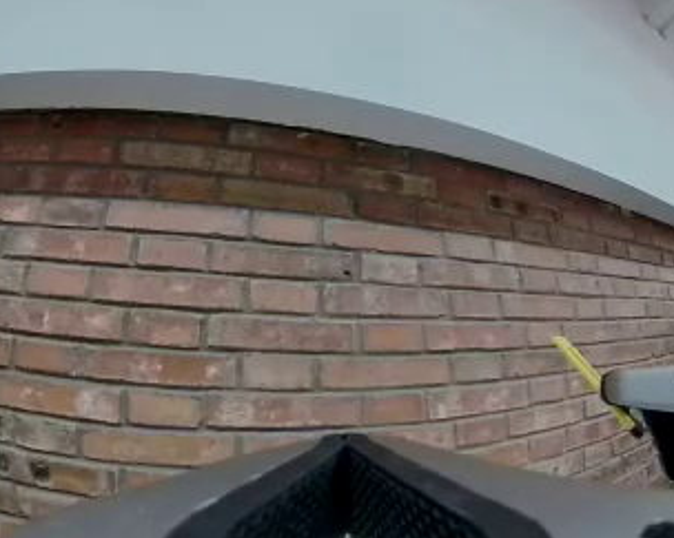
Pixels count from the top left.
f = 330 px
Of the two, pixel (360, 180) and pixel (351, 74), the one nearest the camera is pixel (351, 74).
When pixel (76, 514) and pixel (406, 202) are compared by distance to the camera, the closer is pixel (76, 514).
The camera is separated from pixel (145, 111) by 52.0 cm.
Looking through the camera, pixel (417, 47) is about 53.0 cm away.
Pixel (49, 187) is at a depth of 45.1 cm.
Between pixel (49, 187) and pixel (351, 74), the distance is 53.4 cm.
